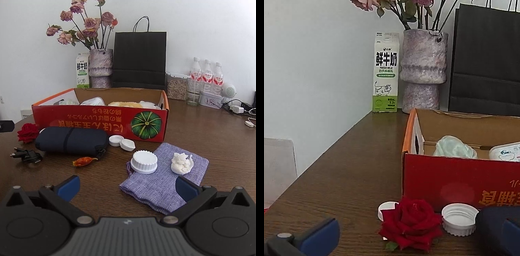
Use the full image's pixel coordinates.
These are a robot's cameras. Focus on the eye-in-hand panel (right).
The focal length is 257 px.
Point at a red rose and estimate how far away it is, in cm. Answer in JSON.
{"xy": [410, 224], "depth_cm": 22.7}
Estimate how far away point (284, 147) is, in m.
0.922
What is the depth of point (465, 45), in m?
0.636
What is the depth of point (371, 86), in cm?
80.6
